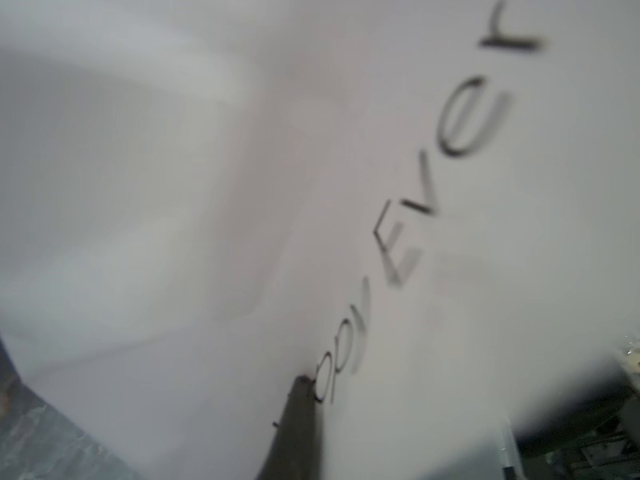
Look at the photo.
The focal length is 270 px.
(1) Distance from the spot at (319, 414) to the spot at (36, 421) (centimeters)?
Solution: about 34.0 cm
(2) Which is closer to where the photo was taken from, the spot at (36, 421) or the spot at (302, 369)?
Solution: the spot at (302, 369)
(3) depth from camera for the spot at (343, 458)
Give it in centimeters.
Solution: about 8.1 cm
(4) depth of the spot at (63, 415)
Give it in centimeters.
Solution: about 25.8 cm
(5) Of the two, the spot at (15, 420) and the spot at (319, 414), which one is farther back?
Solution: the spot at (15, 420)
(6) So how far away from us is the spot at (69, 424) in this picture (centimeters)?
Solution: about 25.7 cm
